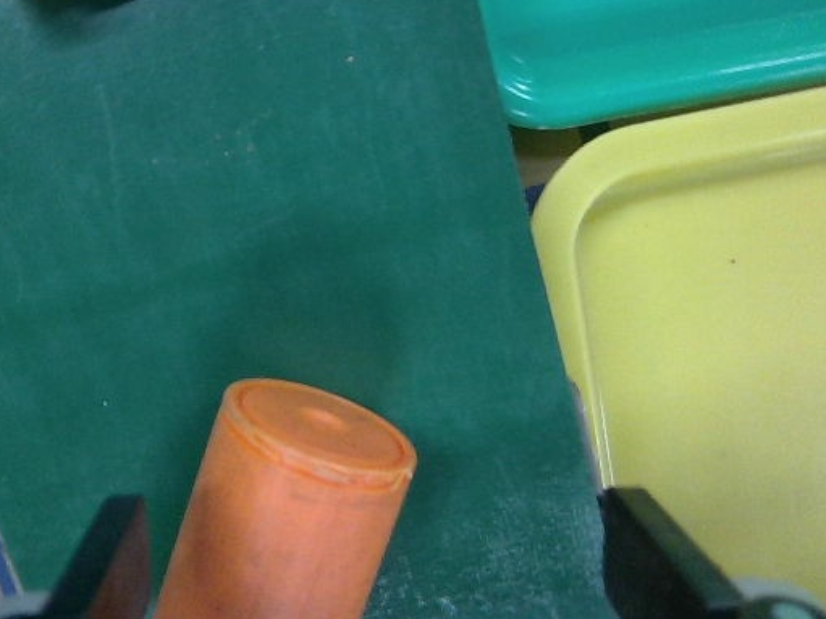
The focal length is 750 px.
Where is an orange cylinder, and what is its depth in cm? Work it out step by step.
Location: (306, 472)
Endpoints: (193, 492), (382, 555)
Apparent size = √((382 − 193)² + (555 − 492)²) = 199 px
Actual size ≈ 4.1 cm
Depth = focal length × actual size ÷ apparent size = 750 × 4.1 ÷ 199 = 15.5 cm
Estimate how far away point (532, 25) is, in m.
0.24
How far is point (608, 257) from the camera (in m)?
0.25
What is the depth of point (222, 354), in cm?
18.6
